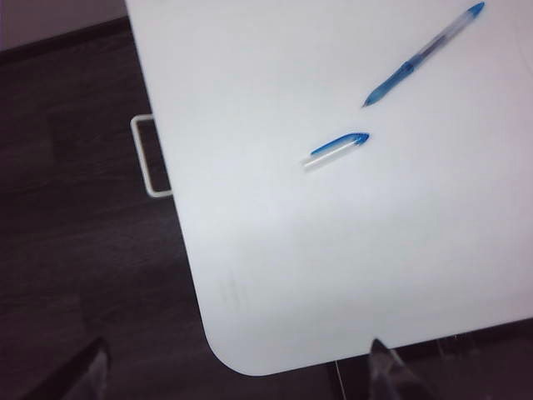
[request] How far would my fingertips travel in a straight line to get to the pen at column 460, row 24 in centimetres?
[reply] 35.7
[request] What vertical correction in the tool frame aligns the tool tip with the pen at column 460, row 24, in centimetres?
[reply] up 5.3
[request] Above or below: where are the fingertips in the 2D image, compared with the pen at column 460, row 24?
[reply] below
